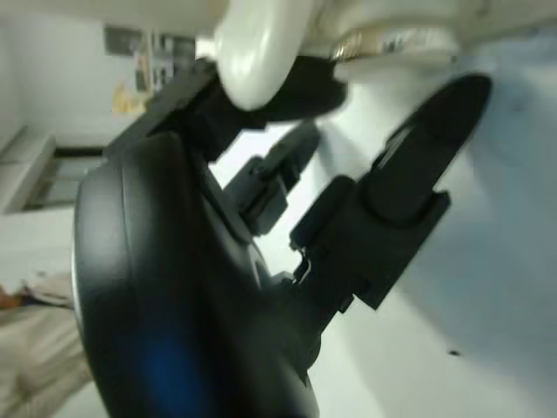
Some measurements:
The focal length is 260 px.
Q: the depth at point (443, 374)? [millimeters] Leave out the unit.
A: 101
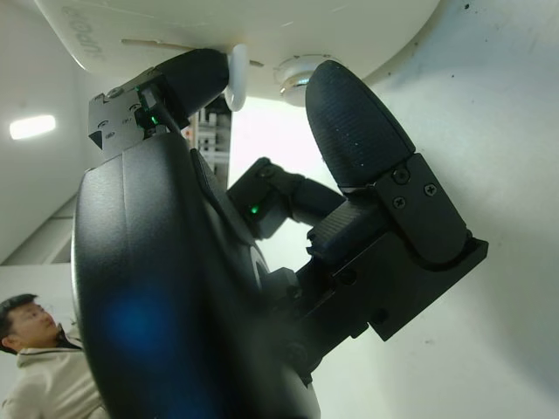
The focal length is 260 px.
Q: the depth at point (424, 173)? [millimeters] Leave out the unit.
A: 50
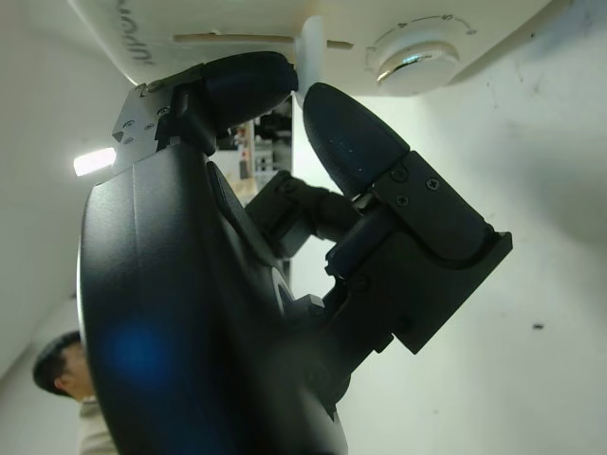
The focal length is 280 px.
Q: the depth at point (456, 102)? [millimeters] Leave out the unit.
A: 160
